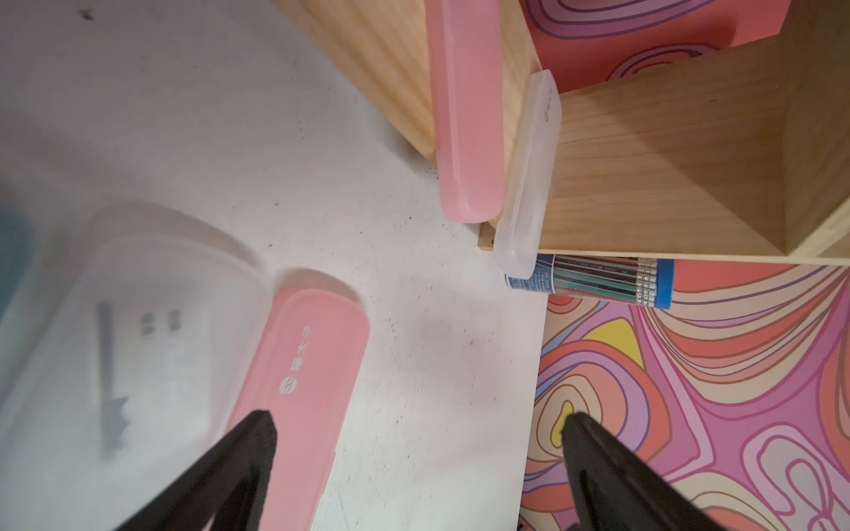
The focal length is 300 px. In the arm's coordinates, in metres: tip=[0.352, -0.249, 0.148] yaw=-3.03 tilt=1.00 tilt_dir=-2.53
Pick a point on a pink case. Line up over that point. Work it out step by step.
Pink case: pixel (302, 375)
Going straight down, the gripper lands at: (253, 349)
Offset right in the picture ≈ 0.026 m
Offset up in the picture ≈ -0.020 m
Picture right, in the arm's axes = (cos(yaw), sin(yaw)) = (cos(-3.03), sin(-3.03)) = (-0.994, -0.111)
Picture up, in the arm's axes = (-sin(yaw), cos(yaw)) = (0.111, -0.994)
Move = offset right * picture right + offset up * picture up = 0.026 * (-0.994, -0.111) + (-0.020) * (0.111, -0.994) = (-0.028, 0.017) m
Goal = tip + move = (0.352, -0.249) + (-0.028, 0.017) = (0.324, -0.232) m
Length of the move = sqrt((-0.028)^2 + 0.017^2) = 0.033 m
Lined up before the move (within 0.02 m)? 0.033 >= 0.02, so no
